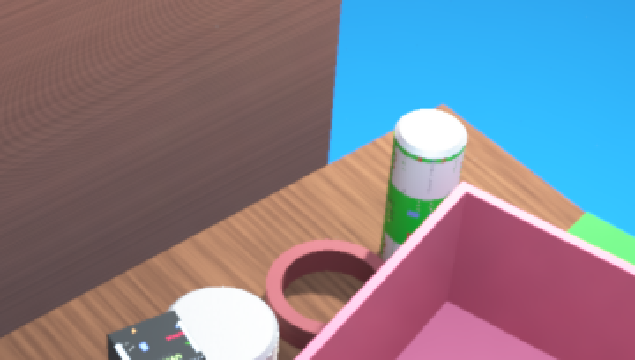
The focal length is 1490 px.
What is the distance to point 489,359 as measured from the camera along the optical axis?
3.619 ft

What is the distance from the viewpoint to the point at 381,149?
1.27 meters

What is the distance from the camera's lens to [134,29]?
1235 millimetres

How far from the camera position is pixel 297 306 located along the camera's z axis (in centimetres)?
113.5

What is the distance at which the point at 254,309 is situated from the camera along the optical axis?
108.3cm
